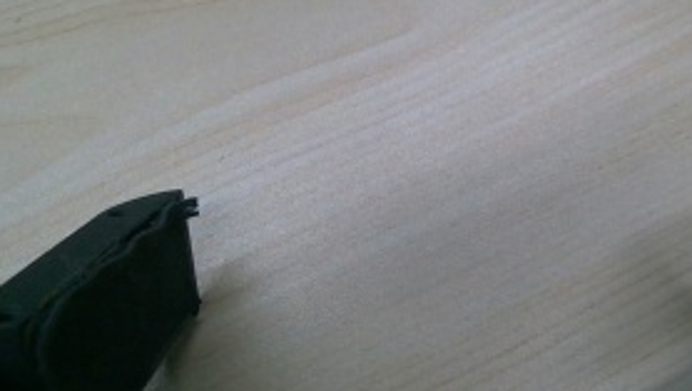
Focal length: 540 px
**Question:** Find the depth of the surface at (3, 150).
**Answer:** about 12.2 centimetres

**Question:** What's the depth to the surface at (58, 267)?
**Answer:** about 7.0 centimetres

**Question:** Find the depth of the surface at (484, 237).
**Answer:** about 10.3 centimetres

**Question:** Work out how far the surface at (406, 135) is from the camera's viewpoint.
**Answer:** about 11.4 centimetres

